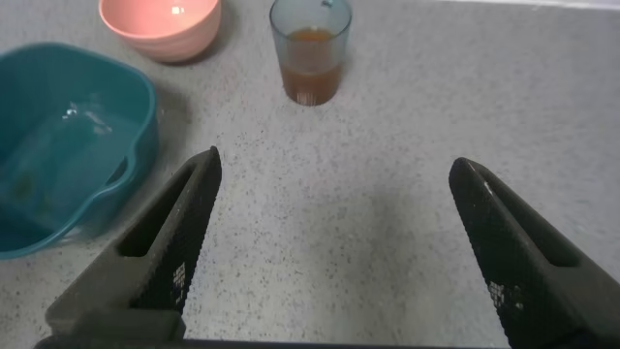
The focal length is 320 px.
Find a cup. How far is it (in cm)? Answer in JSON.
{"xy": [310, 48], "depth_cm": 30.8}
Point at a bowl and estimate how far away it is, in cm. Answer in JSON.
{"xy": [159, 23], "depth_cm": 44.3}
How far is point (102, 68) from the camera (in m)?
0.336
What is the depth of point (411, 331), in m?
0.286
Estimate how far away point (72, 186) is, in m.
0.350
